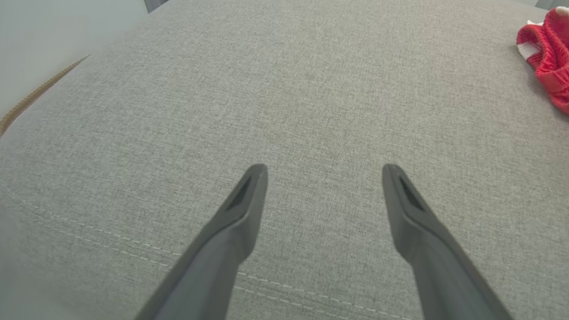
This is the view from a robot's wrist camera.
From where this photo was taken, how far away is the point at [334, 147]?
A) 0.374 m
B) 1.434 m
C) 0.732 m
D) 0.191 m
D
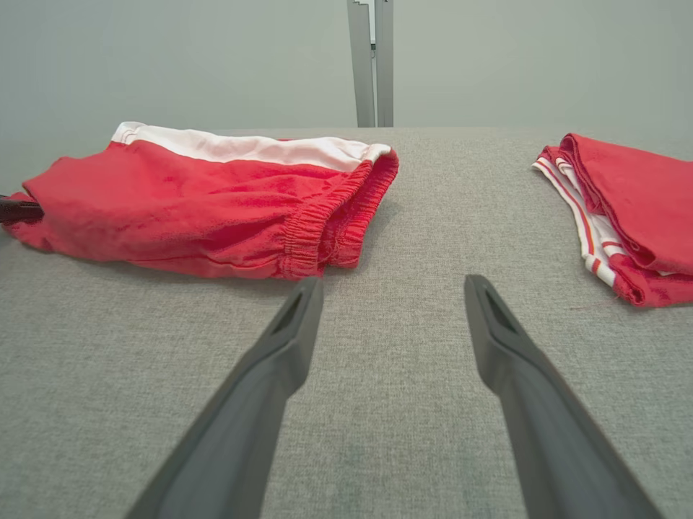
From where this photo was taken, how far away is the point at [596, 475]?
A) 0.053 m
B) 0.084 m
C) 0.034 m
A
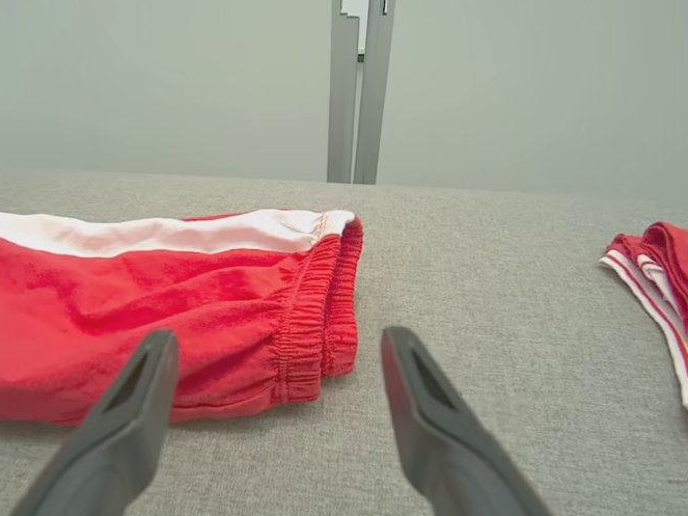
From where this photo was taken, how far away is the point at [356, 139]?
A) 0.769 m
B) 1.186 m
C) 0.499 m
A
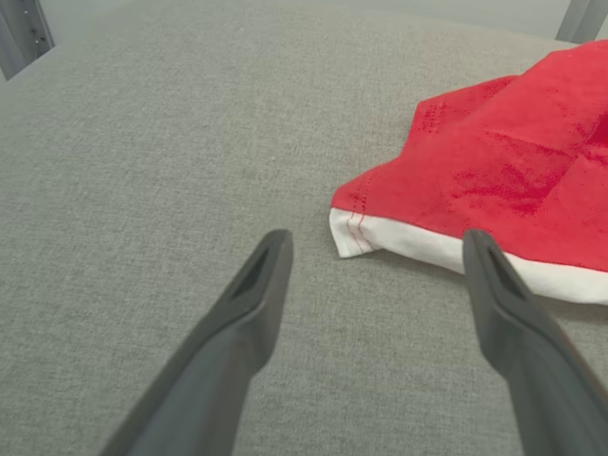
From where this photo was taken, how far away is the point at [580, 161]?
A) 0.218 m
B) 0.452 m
A
